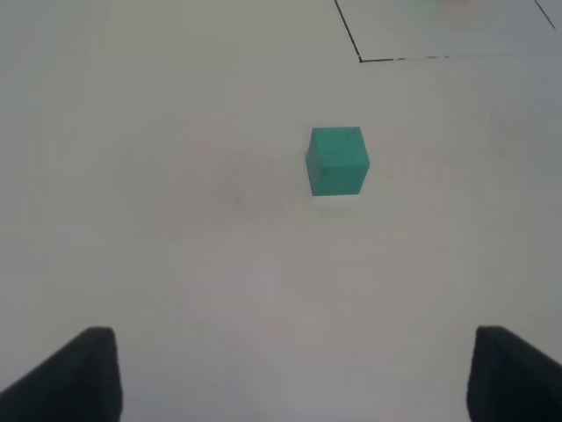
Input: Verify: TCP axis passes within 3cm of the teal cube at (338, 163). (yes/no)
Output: no
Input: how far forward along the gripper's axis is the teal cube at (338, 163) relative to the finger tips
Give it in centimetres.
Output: 28.0cm
